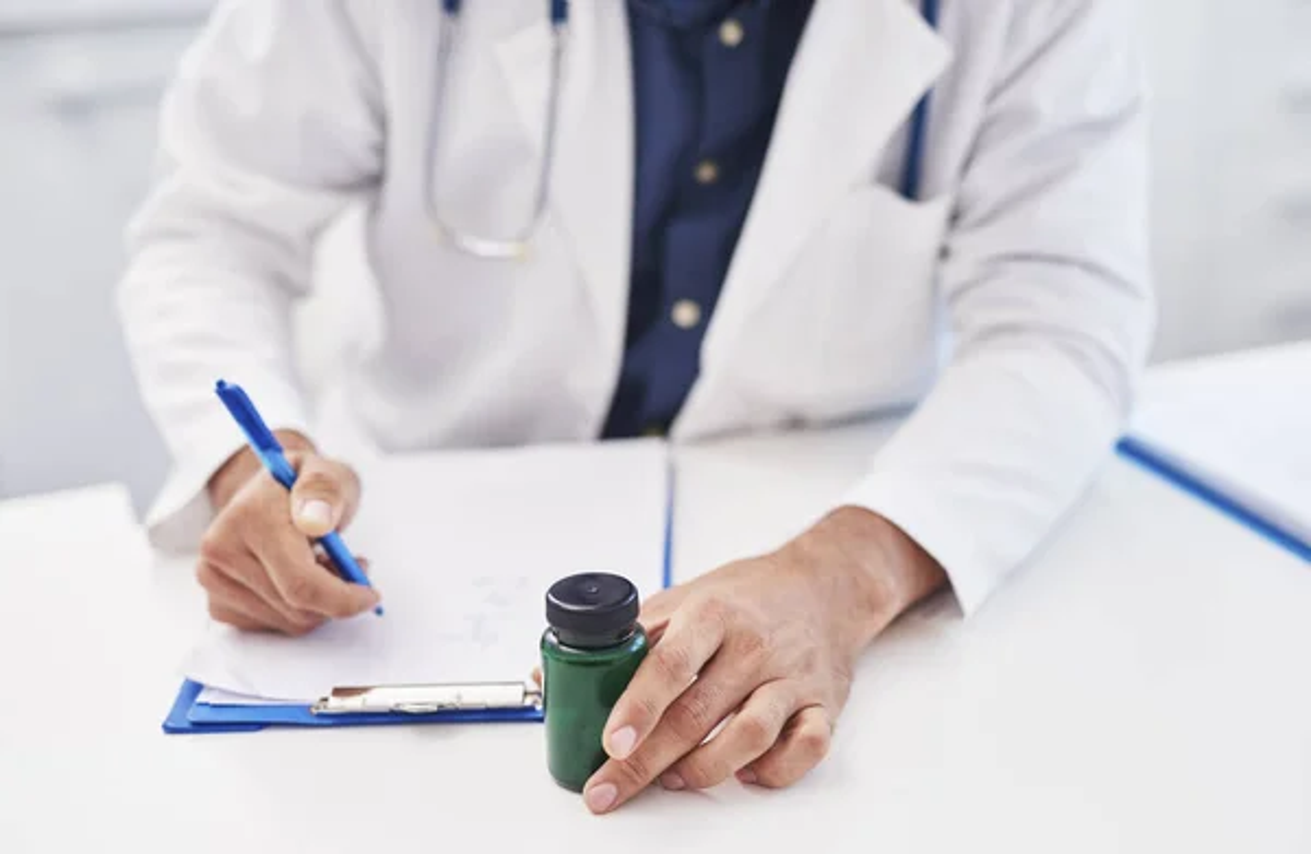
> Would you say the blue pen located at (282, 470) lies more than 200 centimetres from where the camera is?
No
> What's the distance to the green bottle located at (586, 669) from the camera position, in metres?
About 0.819 metres
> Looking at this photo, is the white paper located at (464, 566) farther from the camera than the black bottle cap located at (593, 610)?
Yes
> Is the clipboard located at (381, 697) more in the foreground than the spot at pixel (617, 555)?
Yes
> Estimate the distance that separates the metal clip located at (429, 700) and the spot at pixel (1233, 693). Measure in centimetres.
About 36.0 centimetres
